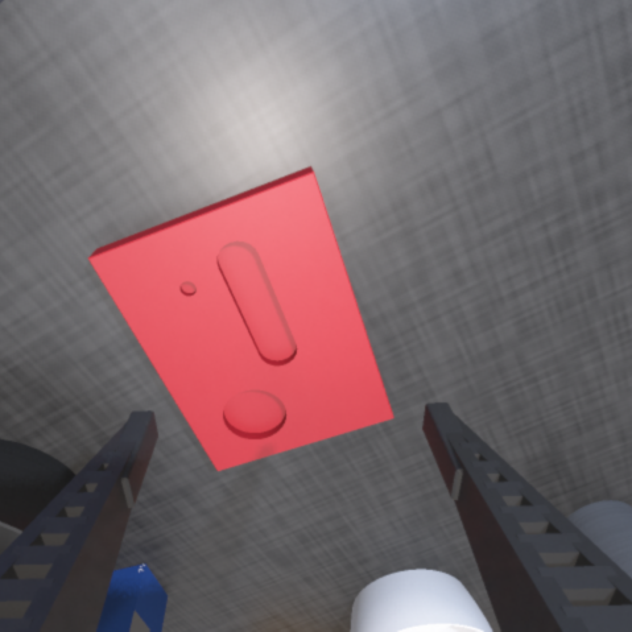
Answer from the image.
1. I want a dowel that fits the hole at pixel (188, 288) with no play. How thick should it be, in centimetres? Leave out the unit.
0.7
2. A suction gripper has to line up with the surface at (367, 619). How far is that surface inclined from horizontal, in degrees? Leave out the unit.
80
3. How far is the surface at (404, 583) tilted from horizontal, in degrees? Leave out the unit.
76
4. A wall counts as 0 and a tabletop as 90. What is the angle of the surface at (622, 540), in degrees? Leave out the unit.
8
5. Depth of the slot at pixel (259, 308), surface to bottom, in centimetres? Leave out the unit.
0.5
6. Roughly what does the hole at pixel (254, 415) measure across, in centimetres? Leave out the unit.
3.3
